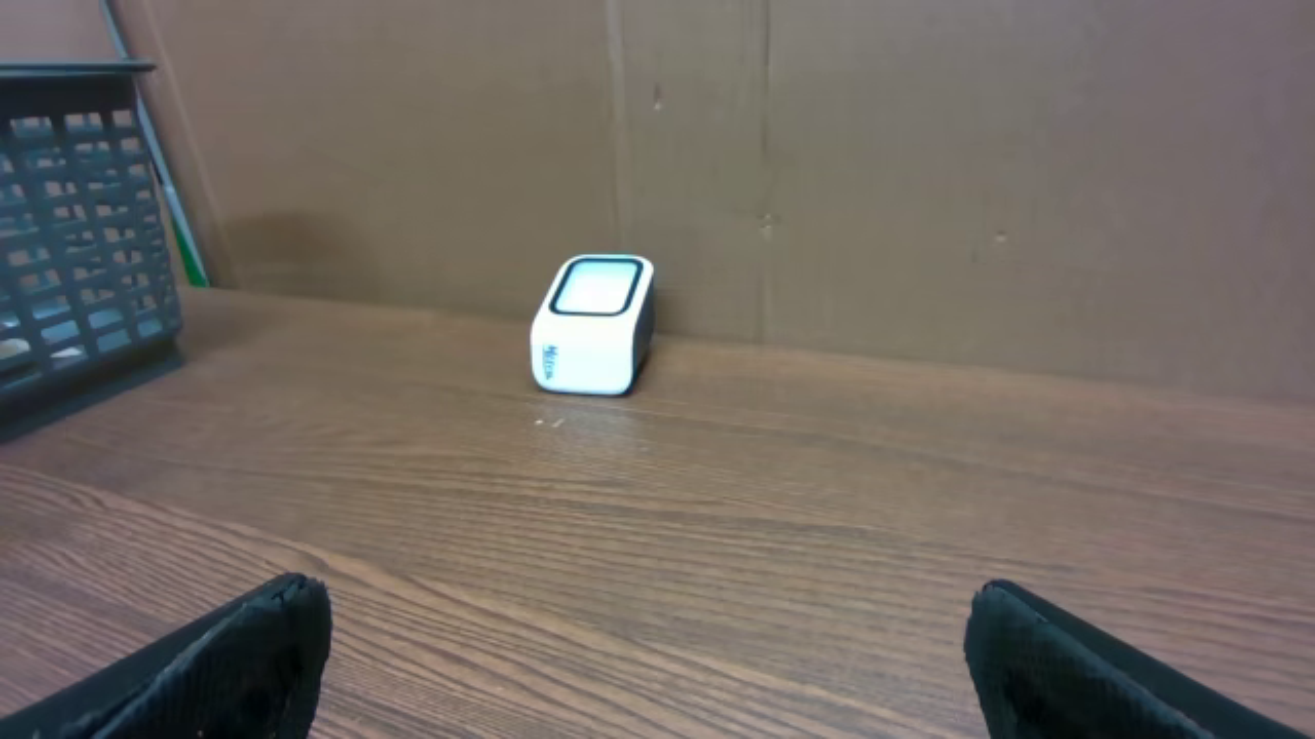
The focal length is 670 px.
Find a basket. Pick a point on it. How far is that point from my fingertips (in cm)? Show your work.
Where the fingertips would meet: at (650, 611), depth ≈ 9.5 cm
Basket: at (89, 296), depth ≈ 57.5 cm
Forward = object depth − fingertip depth = 57.5 − 9.5 = 48.0 cm
Right of the fingertips ≈ -49.0 cm
Down from the fingertips ≈ -9.6 cm
Distance = √(forward² + right² + down²) = √(48.0² + (-49.0)² + (-9.6)²) = 69.3 cm
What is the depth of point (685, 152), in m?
0.609
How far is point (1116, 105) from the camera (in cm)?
47.4
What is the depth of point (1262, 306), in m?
0.487
